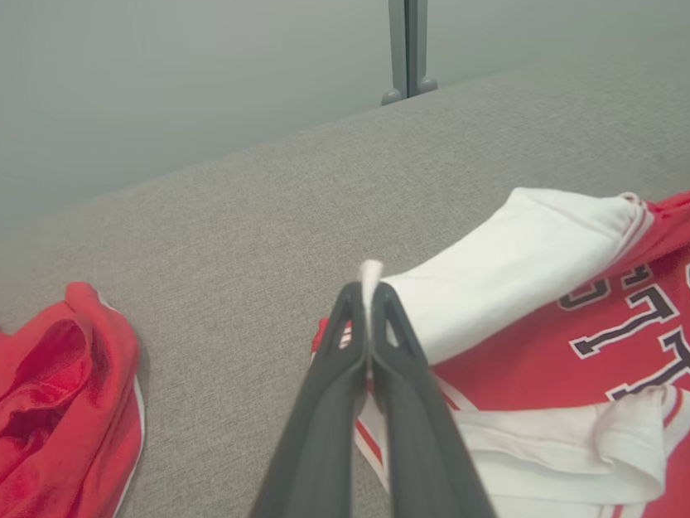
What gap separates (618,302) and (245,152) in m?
0.35

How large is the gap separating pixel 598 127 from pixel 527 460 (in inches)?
11.76

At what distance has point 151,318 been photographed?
0.873 ft

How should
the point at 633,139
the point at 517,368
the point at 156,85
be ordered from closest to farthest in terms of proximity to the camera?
the point at 517,368, the point at 633,139, the point at 156,85

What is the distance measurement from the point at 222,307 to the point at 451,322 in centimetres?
17.7

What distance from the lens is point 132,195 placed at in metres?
0.39

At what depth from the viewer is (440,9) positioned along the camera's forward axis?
0.66 meters

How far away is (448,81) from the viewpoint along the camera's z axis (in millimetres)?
750

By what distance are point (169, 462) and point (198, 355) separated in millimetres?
58

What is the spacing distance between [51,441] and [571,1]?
944 millimetres

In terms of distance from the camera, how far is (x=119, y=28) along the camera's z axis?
0.52 metres

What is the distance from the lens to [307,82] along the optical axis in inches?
25.76

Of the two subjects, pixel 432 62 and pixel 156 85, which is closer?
pixel 156 85

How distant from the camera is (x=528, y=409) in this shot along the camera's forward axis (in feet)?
0.62

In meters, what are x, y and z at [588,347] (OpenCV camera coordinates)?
(0.129, 0.047, 0.205)

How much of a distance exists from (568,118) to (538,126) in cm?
3.2

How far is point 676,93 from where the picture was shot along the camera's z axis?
36.1 cm

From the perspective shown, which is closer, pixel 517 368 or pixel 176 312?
pixel 517 368

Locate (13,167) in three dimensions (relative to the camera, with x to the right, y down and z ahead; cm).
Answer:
(-45.3, -12.6, 57.7)

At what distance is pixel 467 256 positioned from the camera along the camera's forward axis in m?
0.14

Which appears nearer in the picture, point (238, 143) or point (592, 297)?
point (592, 297)

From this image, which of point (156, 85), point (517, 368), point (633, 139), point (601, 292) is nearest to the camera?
point (517, 368)

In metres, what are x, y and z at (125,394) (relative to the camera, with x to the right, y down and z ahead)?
(-0.112, 0.070, 0.214)
